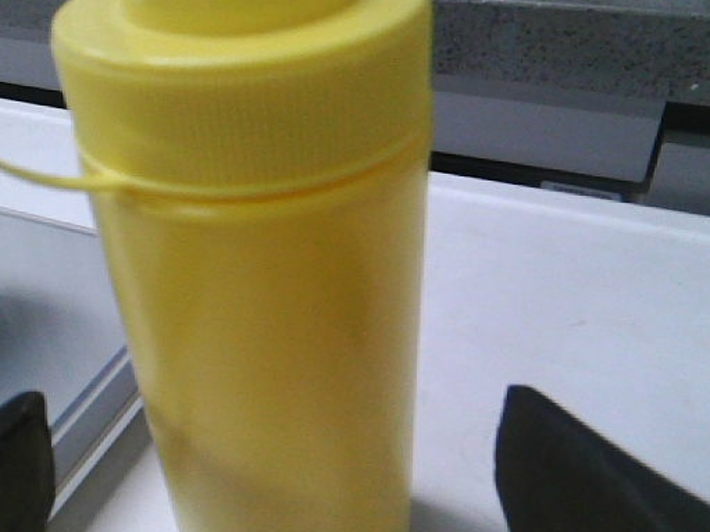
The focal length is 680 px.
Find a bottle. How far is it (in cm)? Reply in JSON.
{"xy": [245, 75], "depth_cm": 8.8}
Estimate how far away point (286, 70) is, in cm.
8.8
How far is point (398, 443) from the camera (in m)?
0.150
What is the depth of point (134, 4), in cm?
9.8
